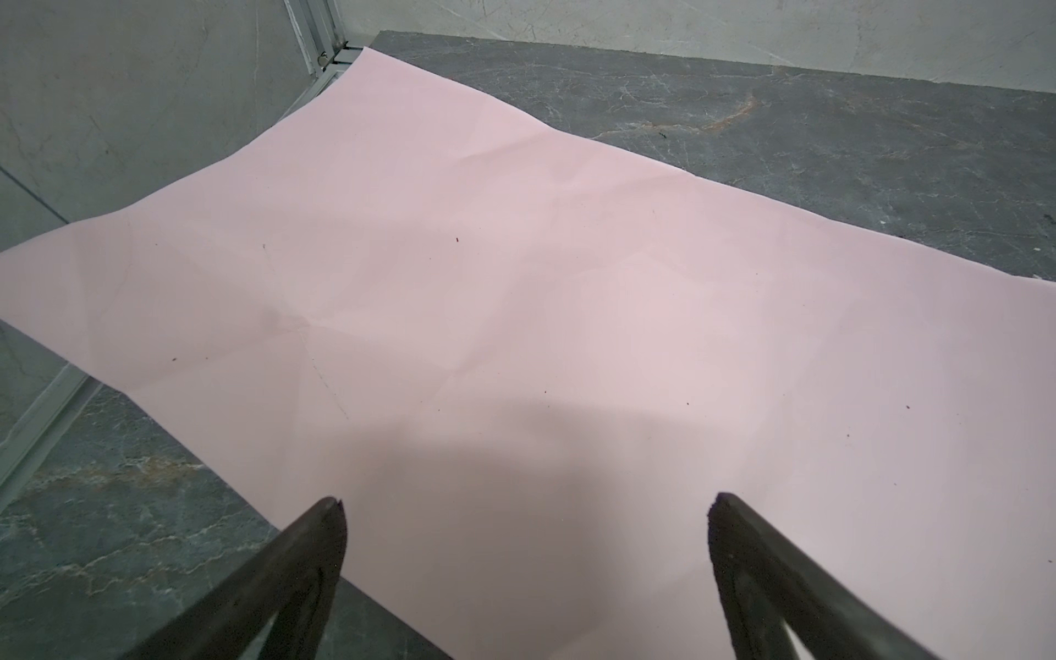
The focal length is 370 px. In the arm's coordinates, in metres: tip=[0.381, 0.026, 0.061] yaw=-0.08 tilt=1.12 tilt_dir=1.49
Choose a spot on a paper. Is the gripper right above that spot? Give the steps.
Paper: at (441, 314)
Where the gripper would land: (523, 551)
Gap right in the picture ≈ -0.041 m
Gap up in the picture ≈ 0.095 m
Picture right, in the arm's axes = (cos(yaw), sin(yaw)) = (cos(-0.08), sin(-0.08)) = (0.997, -0.080)
Picture up, in the arm's axes = (-sin(yaw), cos(yaw)) = (0.080, 0.997)
Move = gap right × picture right + gap up × picture up = -0.041 × (0.997, -0.080) + 0.095 × (0.080, 0.997) = (-0.033, 0.098) m
New position = tip + move = (0.381, 0.026) + (-0.033, 0.098) = (0.348, 0.124) m
Distance to move = √((-0.033)² + 0.098²) = 0.103 m
Lined up (within 0.02 m)? 0.103 ≥ 0.02, so no
